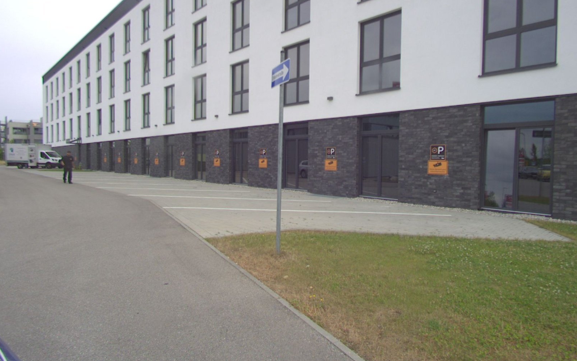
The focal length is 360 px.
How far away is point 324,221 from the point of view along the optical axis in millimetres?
8488

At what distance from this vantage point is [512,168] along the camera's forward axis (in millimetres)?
9717

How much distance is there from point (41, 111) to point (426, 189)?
220 ft

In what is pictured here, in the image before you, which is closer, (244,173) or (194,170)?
(244,173)

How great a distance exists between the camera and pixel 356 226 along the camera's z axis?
307 inches

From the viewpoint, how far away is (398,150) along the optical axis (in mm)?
12226

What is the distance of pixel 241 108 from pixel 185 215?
10065 mm

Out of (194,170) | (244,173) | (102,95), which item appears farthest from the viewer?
(102,95)

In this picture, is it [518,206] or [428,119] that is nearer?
[518,206]

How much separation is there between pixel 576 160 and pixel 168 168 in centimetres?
2254

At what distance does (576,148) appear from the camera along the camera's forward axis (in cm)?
838

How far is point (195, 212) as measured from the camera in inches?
394

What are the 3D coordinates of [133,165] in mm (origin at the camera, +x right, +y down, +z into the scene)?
(-12653, -1173, 29072)

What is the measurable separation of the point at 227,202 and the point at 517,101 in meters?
8.91

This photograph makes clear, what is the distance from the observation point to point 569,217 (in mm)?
8550

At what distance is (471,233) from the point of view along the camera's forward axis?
7.19 m

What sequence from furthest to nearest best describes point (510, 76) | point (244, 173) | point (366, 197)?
point (244, 173), point (366, 197), point (510, 76)

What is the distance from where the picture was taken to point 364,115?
1256 centimetres

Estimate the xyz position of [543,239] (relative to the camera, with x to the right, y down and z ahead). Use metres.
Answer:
(4.56, 1.02, 6.58)

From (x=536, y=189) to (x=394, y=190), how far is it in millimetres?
4047

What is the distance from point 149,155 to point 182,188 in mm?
9621

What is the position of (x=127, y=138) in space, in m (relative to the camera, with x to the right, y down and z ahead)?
(-13.56, -3.45, 29.97)

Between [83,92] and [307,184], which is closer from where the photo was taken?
[307,184]
